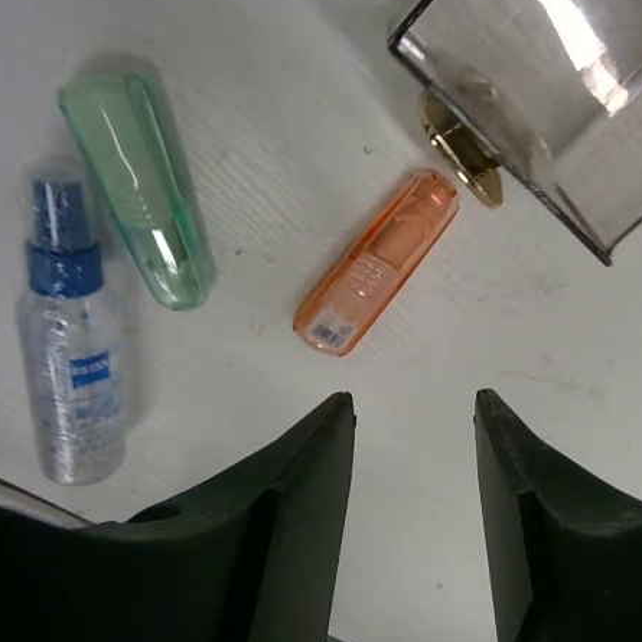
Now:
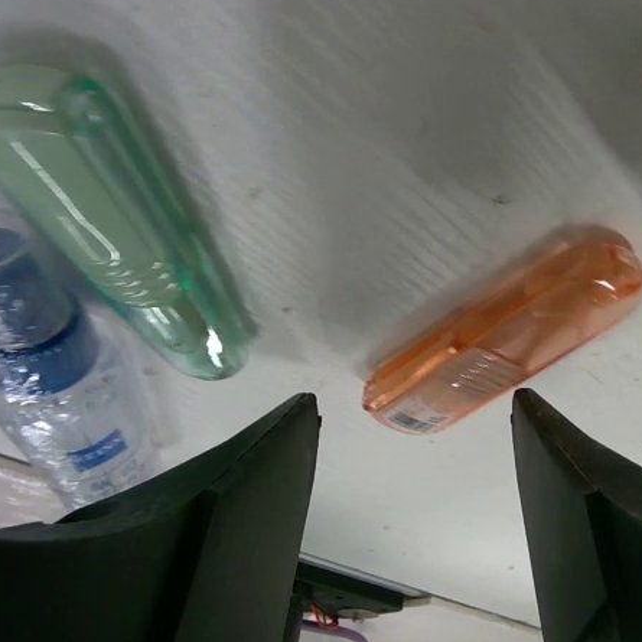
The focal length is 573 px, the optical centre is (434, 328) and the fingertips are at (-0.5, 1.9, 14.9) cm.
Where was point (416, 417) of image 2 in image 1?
[330, 328]
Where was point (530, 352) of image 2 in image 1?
[402, 256]
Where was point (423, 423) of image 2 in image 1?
[335, 335]
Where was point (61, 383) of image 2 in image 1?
[83, 288]
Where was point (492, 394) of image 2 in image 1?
[382, 300]
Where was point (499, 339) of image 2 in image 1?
[381, 244]
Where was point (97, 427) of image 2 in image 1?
[97, 340]
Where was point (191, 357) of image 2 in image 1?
[171, 281]
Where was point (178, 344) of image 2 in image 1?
[164, 268]
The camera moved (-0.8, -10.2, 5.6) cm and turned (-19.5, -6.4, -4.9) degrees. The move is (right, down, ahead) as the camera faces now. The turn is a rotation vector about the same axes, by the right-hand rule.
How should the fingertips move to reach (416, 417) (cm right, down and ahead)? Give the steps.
Same point in image 1: (330, 328)
Lens distortion: small
Without the rotation = (330, 328) rotated by (19.5, 6.4, 4.9) degrees = (400, 120)
Disparity in y = 120 - 417 = -297 px
Pixels from centre = 120 - 328 = -208 px
Depth = (focal length × move down - pixels from centre × move ahead) / disparity = (573 × (-10.2) - (-208) × 5.6) / (-297) = (-5844.6 - (-1164.8)) / (-297) = -4679.8 / (-297) = 15.8 cm
Right of the camera = (x - centre x) × depth / focal length = (416 - 434) × 15.8 / 573 = -0.5 cm
Down from the camera = (y - centre y) × depth / focal length = (417 - 328) × 15.8 / 573 = 2.5 cm
Offset = (right, down, depth) - fingertips = (-0.5, 2.5, 15.8) - (-0.5, 1.9, 14.9) = (0.0, 0.6, 0.9) cm
Is that point where the fingertips would close? maybe
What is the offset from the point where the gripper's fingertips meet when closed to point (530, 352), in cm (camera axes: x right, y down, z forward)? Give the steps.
Same point in image 1: (402, 256)
Lens distortion: small
Without the rotation = (402, 256) rotated by (19.5, 6.4, 4.9) degrees = (483, 40)
Disparity in y = 40 - 352 = -312 px
Pixels from centre = 40 - 328 = -288 px
Depth = (focal length × move down - pixels from centre × move ahead) / disparity = (573 × (-10.2) - (-288) × 5.6) / (-312) = (-5844.6 - (-1612.8)) / (-312) = -4231.8 / (-312) = 13.6 cm
Right of the camera = (x - centre x) × depth / focal length = (530 - 434) × 13.6 / 573 = 2.3 cm
Down from the camera = (y - centre y) × depth / focal length = (352 - 328) × 13.6 / 573 = 0.6 cm
Offset = (right, down, depth) - fingertips = (2.3, 0.6, 13.6) - (-0.5, 1.9, 14.9) = (2.8, -1.3, -1.3) cm
Is that point where the fingertips would close? no
